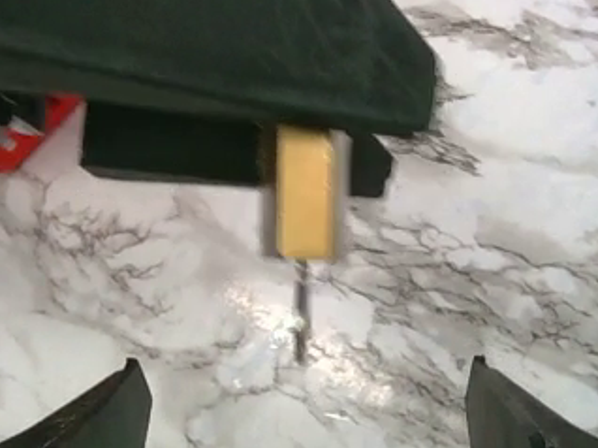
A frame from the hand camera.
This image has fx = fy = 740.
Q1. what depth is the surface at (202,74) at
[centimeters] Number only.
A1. 11.4

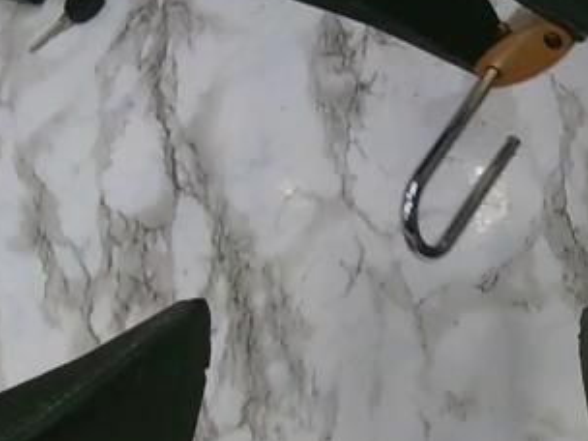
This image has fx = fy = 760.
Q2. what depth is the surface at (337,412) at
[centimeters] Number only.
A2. 37.0

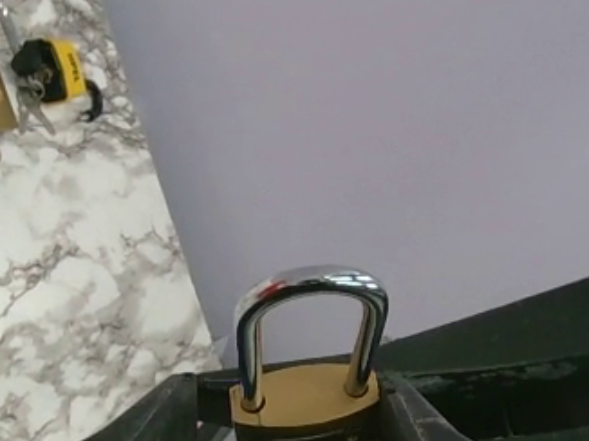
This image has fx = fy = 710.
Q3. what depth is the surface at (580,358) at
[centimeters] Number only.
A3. 16.5

